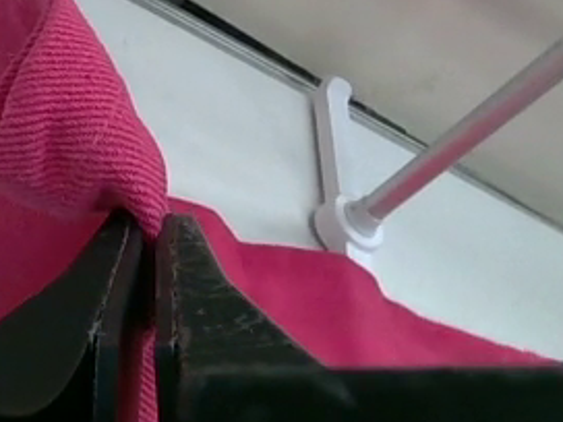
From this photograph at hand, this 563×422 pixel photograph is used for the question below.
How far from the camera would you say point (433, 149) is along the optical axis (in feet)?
2.130

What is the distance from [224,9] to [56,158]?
2.390ft

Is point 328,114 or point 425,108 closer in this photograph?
point 328,114

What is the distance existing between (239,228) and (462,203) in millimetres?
313

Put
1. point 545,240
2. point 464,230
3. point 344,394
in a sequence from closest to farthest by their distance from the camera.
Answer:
point 344,394 → point 464,230 → point 545,240

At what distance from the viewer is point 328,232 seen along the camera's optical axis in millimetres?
706

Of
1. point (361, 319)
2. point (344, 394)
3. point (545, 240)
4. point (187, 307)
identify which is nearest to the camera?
point (344, 394)

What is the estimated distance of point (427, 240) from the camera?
2.652 feet

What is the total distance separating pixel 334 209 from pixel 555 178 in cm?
37.6

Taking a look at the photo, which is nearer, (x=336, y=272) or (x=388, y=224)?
(x=336, y=272)

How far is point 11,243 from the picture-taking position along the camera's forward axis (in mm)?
149

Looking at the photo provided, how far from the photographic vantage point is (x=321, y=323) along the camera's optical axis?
2.078 feet

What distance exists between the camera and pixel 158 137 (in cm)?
67.1

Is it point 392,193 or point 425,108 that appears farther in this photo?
point 425,108

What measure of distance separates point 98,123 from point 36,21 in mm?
22

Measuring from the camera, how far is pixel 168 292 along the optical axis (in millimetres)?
101

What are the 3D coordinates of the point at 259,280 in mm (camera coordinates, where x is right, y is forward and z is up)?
(-18, 639, -53)

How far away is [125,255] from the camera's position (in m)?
0.117

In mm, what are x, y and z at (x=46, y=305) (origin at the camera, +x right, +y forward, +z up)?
(-28, 95, -11)

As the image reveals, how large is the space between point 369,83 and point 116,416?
0.814m

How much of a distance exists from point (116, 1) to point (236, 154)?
7.49 inches

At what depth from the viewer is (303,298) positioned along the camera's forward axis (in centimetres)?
64.2

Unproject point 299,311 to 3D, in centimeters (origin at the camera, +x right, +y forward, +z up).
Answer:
(1.2, 63.6, -7.6)
